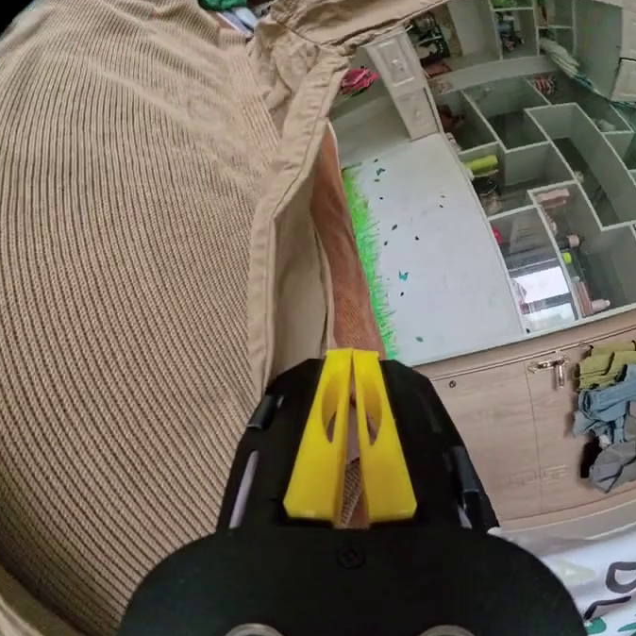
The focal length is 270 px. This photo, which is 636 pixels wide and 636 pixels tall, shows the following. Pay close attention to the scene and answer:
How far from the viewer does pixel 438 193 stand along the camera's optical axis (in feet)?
6.247

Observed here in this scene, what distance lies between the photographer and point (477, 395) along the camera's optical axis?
6.046 feet

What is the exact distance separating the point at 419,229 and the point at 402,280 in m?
0.444

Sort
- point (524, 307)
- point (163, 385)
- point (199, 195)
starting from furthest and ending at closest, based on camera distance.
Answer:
point (524, 307), point (199, 195), point (163, 385)

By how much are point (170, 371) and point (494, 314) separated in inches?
80.32

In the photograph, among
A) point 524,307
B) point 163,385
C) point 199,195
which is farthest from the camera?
point 524,307

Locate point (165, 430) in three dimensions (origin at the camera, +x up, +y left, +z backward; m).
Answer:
(-0.101, 0.148, -0.218)

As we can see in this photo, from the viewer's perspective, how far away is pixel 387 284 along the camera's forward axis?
2.134m

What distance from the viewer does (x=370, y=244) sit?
2.236 metres

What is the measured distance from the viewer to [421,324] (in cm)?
197.4

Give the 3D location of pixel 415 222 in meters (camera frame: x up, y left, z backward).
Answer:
(0.798, -0.772, -2.015)

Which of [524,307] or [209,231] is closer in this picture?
[209,231]

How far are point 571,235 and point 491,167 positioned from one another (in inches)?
35.48

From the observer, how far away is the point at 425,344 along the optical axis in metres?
1.956

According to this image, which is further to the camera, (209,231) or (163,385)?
(209,231)

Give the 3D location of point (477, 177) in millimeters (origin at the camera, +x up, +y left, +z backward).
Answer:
(1276, -1332, -1901)

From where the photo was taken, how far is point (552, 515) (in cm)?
130.8

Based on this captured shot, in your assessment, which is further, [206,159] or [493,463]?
[493,463]

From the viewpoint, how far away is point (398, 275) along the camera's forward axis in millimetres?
2087

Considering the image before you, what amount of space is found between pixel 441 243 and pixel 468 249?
21.9 centimetres

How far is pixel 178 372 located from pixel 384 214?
2.249 meters

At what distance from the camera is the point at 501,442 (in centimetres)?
170.9

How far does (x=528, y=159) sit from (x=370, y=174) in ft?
4.729
